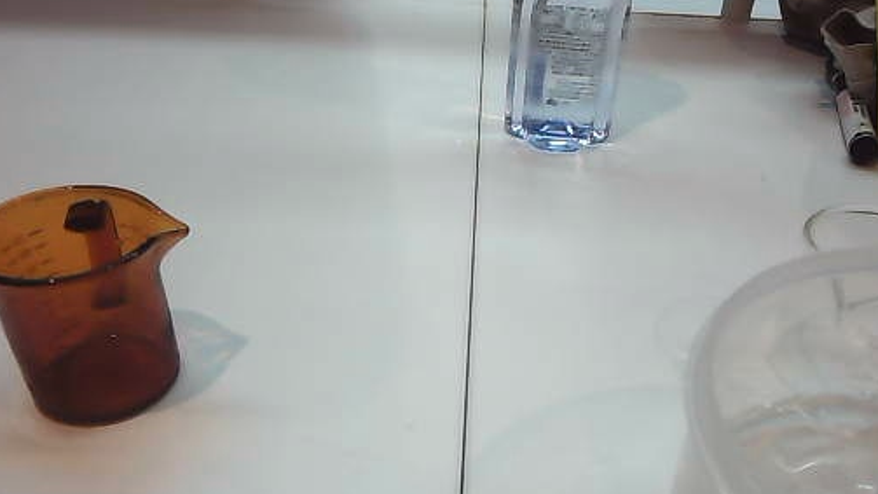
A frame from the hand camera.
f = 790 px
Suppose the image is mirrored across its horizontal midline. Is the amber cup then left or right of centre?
Left.
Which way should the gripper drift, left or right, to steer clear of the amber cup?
Right.
